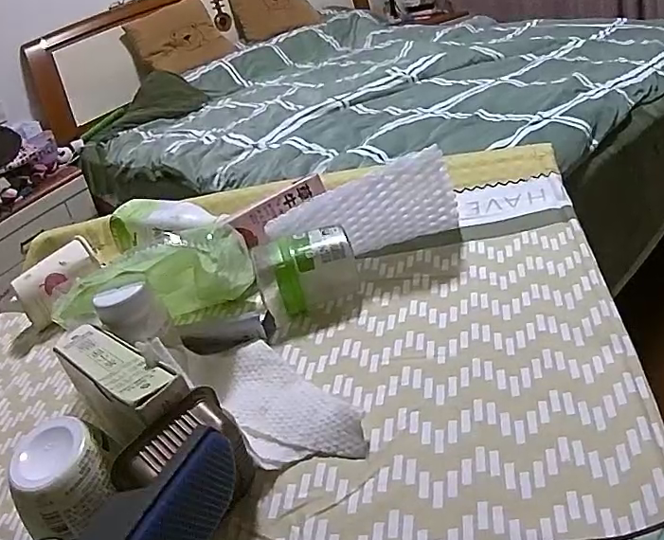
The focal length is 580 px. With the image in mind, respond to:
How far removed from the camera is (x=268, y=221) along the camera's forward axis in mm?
488

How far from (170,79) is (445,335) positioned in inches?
84.15

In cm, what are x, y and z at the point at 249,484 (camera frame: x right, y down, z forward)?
(-5.0, 11.6, 30.5)

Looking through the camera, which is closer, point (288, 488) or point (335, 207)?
point (288, 488)

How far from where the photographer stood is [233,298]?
418 mm

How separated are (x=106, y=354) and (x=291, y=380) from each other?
121mm

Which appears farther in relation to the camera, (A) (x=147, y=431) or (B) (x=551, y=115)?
(B) (x=551, y=115)

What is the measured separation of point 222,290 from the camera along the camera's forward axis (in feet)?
1.306

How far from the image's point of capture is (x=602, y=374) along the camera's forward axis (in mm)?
301

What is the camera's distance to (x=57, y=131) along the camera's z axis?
231.9 centimetres

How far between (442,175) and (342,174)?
17.8 cm

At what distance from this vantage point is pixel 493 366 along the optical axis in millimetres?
337

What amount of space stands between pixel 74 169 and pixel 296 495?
220.0cm

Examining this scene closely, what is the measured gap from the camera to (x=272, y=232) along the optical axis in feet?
1.505

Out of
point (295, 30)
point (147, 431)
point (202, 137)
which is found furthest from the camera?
point (295, 30)

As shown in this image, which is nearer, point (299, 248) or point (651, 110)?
point (299, 248)

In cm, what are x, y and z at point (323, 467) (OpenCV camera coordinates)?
(-0.8, 10.7, 30.7)

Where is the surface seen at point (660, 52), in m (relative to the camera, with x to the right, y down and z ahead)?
(0.965, -0.677, 1.473)

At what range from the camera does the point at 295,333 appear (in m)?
0.421

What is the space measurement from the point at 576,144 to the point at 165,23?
6.854ft

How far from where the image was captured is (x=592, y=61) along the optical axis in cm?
152.4

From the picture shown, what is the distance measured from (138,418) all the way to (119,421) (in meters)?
0.035

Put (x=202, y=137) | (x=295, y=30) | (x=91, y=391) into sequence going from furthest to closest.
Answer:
(x=295, y=30)
(x=202, y=137)
(x=91, y=391)
